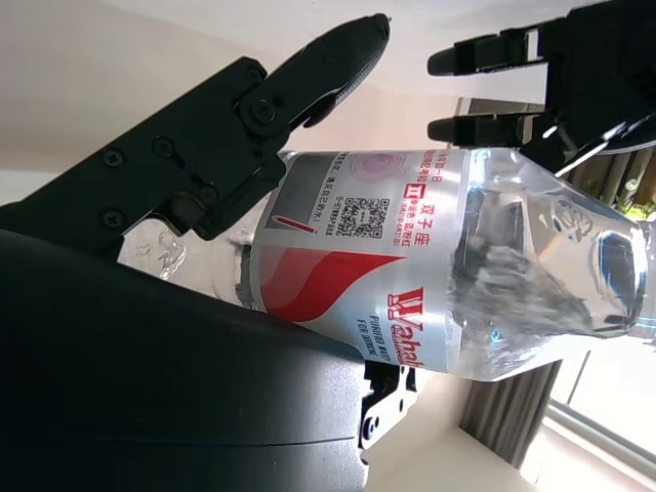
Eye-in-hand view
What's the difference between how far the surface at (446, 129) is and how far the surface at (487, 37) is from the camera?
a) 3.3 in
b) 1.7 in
b
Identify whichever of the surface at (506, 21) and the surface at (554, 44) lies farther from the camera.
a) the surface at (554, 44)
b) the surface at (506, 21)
b
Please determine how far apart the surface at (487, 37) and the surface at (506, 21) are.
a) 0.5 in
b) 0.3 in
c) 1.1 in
c
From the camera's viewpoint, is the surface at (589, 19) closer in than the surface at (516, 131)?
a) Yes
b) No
a
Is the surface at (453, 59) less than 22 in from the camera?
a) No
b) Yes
b
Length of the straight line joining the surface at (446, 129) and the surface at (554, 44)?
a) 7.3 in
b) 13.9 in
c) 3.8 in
c
